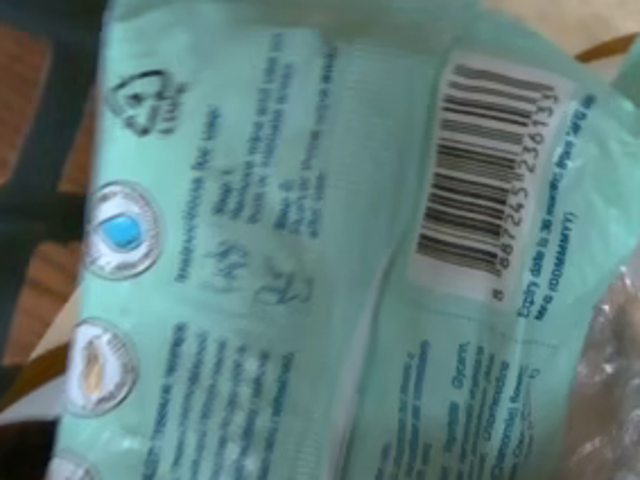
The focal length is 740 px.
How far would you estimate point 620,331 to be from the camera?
4.28 inches

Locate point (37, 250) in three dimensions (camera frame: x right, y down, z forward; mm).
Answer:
(-50, 2, 144)

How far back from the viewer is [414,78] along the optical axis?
90mm

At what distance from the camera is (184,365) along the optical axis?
0.329 ft

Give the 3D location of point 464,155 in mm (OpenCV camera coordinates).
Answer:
(17, -10, 88)

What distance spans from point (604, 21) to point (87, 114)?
0.090m

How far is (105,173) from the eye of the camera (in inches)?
4.12

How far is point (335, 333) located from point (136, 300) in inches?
1.08

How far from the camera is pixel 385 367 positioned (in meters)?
0.093

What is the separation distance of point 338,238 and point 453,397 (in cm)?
2.5

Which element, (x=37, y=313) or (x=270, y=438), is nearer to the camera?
(x=270, y=438)

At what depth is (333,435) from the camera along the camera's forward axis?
94 millimetres

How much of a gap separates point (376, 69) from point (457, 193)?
0.060ft

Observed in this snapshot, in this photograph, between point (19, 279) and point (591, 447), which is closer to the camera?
point (591, 447)

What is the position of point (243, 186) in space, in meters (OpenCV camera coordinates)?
(-0.009, -0.007, 0.098)

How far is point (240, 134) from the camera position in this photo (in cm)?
9.7

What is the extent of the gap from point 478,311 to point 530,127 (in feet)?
0.076

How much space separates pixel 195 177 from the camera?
100 millimetres

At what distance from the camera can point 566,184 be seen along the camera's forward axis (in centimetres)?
8.6

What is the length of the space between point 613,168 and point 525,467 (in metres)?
0.039

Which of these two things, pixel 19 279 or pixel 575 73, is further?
pixel 19 279
